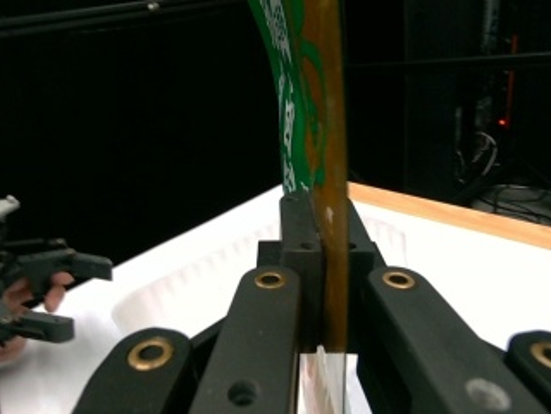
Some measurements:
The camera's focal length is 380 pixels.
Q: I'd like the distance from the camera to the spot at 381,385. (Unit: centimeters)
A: 7.1 cm.
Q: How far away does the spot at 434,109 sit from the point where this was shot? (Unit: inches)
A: 56.1 in or so.
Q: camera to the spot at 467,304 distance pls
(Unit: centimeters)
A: Maybe 35.6 cm.
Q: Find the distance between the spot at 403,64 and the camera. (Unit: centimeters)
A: I'd estimate 121.7 cm.
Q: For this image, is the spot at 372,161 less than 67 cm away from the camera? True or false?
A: False
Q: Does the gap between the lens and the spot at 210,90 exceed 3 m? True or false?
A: False
